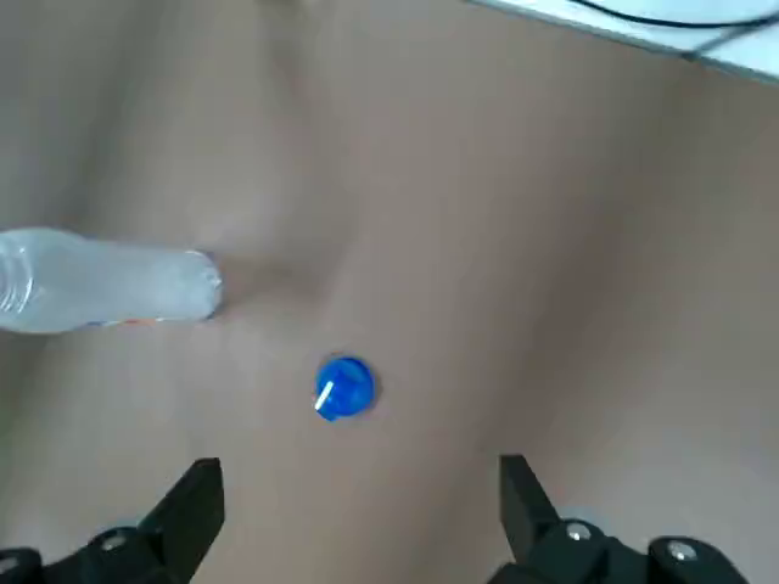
the bottle at column 63, row 280 gripper-relative location (inches): 10 to the left, then 2 up, then 9 forward
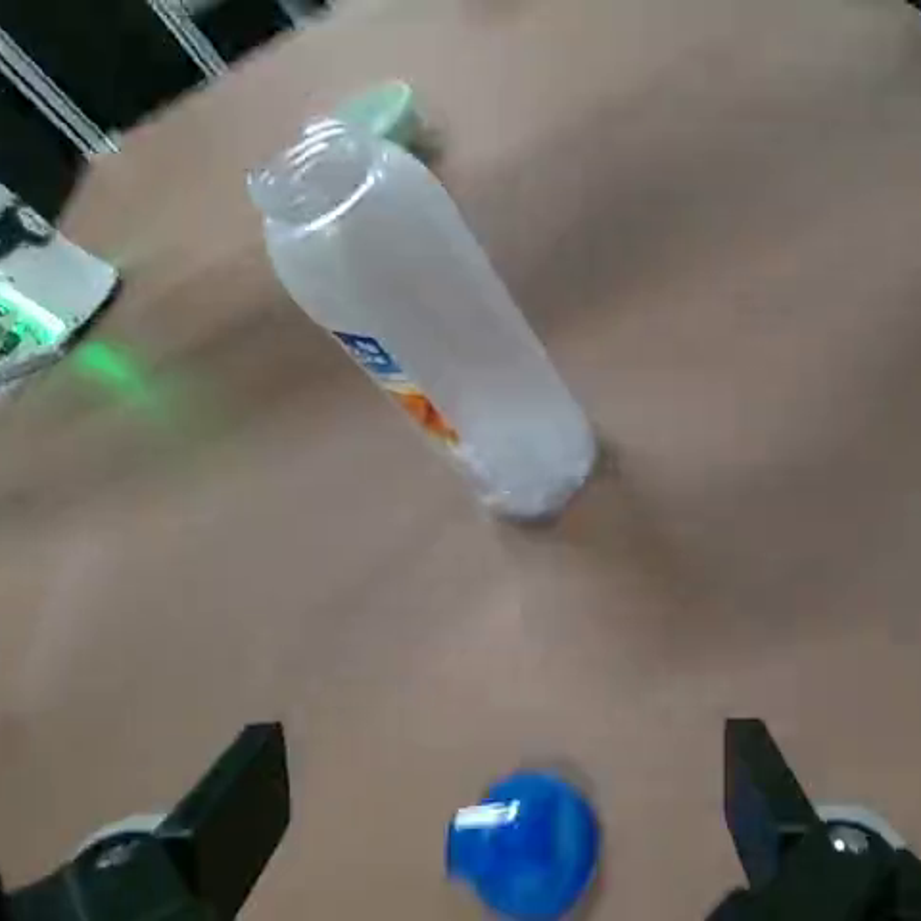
the bottle at column 373, row 250 gripper-relative location (inches): 3 to the left, then 5 up, then 7 forward
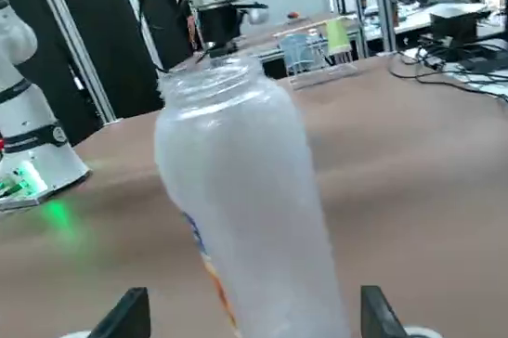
the bottle at column 234, row 160 gripper-relative location (inches): 0 to the left, then 2 up, then 1 forward
